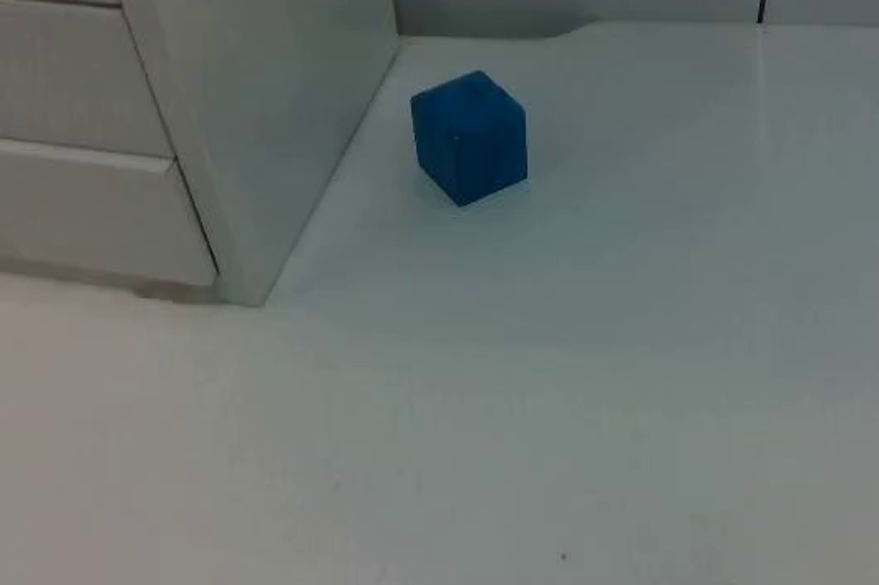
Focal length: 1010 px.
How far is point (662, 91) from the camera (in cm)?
66.2
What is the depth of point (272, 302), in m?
0.553
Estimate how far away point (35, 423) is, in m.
0.506
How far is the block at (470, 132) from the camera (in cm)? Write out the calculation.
Actual span ~ 6.9 cm
Opposite edges: (449, 81), (494, 192)
Span in the image = sqrt((494 - 449)**2 + (192 - 81)**2) = 120 px
Depth = focal length * actual span / span in the image = 1010 * 6.9 / 120 = 58.1 cm
